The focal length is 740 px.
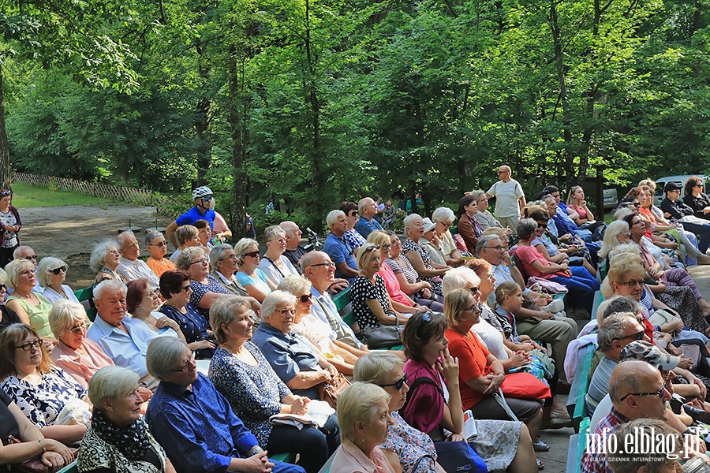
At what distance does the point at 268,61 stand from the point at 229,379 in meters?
10.3

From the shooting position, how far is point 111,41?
1212cm

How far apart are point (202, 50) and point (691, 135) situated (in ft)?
45.4

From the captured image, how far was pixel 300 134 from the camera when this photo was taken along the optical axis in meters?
13.8

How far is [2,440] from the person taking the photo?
12.0 feet

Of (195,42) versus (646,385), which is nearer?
(646,385)

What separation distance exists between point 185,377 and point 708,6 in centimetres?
2491

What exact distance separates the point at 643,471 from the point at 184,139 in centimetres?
2623

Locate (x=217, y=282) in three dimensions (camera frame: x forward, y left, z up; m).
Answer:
(6.18, 1.15, -0.39)

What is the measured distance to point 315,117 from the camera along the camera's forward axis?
44.9ft

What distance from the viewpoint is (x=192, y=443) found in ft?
12.0

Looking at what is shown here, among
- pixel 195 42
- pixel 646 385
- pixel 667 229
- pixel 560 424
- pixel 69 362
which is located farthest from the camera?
pixel 195 42

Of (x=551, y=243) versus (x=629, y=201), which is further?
(x=629, y=201)

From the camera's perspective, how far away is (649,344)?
4.12 metres

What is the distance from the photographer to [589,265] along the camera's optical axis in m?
9.64

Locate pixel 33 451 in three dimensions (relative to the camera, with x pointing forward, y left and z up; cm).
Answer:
(367, 159, -106)

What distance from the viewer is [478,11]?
757 inches

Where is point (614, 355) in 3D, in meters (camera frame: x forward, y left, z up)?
(4.45, -1.56, -0.71)

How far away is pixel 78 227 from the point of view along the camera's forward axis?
22.3 metres

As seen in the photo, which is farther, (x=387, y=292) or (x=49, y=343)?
(x=387, y=292)

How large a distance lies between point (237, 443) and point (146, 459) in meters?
0.60

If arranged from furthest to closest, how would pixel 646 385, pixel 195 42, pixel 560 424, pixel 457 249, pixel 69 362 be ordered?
pixel 195 42 → pixel 457 249 → pixel 560 424 → pixel 69 362 → pixel 646 385

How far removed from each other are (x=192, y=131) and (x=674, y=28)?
1770 cm
